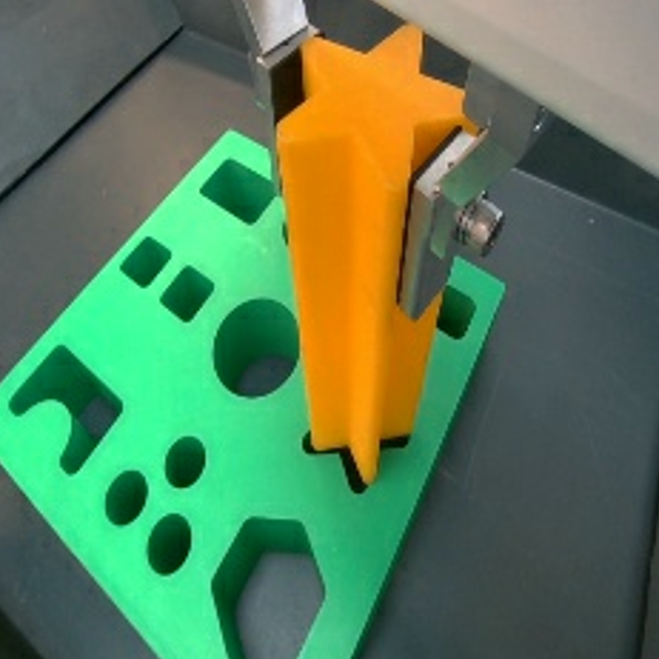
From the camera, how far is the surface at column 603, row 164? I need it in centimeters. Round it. 35cm
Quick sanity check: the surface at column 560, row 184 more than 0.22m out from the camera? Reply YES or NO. YES
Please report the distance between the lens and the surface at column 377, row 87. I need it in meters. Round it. 0.13m
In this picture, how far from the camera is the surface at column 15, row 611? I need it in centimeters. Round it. 25cm
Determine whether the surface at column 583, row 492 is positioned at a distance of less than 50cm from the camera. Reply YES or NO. YES
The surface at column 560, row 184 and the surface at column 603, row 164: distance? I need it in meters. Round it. 0.03m
